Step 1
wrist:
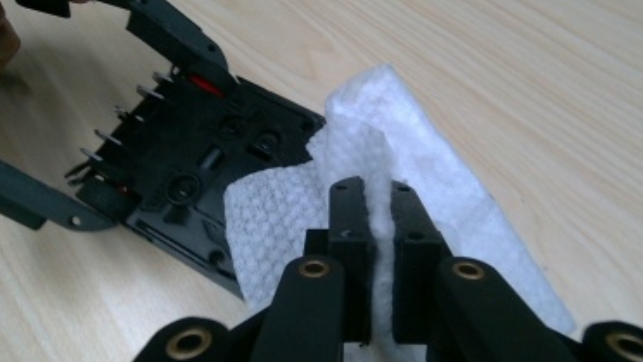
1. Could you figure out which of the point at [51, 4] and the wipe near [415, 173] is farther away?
point at [51, 4]
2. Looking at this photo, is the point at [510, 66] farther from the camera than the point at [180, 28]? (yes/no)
yes
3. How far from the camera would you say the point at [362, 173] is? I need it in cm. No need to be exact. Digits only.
10
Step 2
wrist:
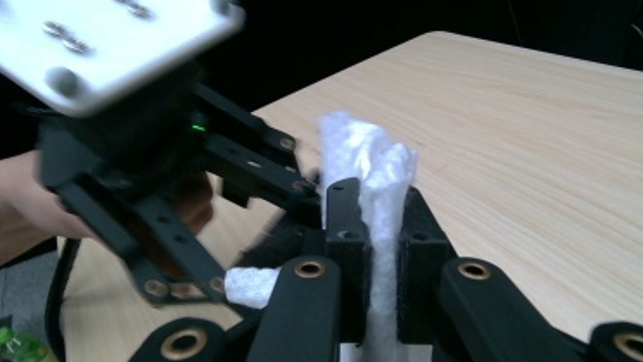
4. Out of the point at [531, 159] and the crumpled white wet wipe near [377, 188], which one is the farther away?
point at [531, 159]
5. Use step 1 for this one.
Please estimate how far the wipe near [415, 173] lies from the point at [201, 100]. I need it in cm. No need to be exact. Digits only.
8
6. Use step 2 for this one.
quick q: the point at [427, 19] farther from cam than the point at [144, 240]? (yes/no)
yes
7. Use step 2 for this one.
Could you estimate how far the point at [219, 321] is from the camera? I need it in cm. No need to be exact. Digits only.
26
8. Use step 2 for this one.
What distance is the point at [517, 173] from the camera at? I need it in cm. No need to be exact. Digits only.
32
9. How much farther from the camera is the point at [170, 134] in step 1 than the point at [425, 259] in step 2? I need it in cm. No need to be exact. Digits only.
6
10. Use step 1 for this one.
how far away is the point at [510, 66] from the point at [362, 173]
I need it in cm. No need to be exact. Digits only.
14
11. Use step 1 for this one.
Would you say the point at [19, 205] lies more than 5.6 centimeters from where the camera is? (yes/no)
yes
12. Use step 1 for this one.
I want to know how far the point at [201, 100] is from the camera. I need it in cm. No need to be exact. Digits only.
14
